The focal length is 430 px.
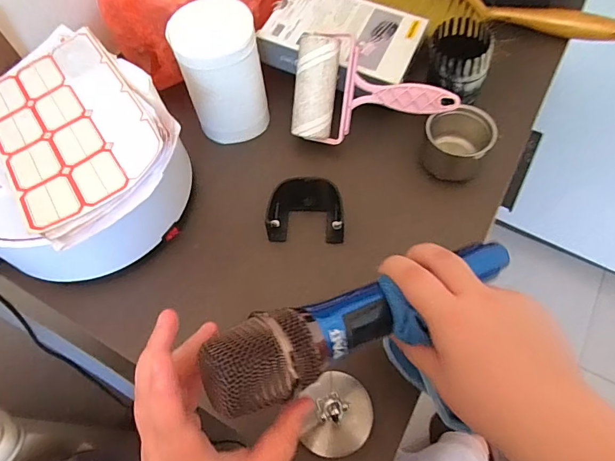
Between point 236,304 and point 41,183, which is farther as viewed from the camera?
point 236,304

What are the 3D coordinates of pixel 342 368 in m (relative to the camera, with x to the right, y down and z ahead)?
(0.030, 0.116, 0.358)

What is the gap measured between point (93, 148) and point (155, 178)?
0.222 feet

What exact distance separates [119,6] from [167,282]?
321 millimetres

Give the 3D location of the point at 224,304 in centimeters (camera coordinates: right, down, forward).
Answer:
(-7.9, 7.0, 40.4)

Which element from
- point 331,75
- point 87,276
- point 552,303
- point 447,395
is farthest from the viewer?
point 552,303

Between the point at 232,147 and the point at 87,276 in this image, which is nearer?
the point at 87,276

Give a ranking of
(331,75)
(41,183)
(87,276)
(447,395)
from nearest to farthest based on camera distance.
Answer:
(447,395) < (41,183) < (87,276) < (331,75)

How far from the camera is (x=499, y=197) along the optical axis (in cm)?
43.8

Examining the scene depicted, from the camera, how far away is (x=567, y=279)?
1.21 meters

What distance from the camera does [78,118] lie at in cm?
37.1

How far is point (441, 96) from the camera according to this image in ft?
1.38

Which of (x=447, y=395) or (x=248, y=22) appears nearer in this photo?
(x=447, y=395)

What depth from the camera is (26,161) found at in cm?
35.3

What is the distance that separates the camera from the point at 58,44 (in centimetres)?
41.4

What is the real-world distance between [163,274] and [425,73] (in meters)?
0.37

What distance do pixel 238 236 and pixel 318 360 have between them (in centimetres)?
22.0

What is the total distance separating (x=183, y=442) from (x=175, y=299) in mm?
209

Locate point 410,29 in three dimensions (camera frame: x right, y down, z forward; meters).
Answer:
(0.118, -0.230, 0.485)

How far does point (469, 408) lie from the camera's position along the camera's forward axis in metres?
0.24

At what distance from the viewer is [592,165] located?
1.31 m

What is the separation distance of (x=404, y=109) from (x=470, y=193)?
0.11 m

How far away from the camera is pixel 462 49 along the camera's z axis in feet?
1.41
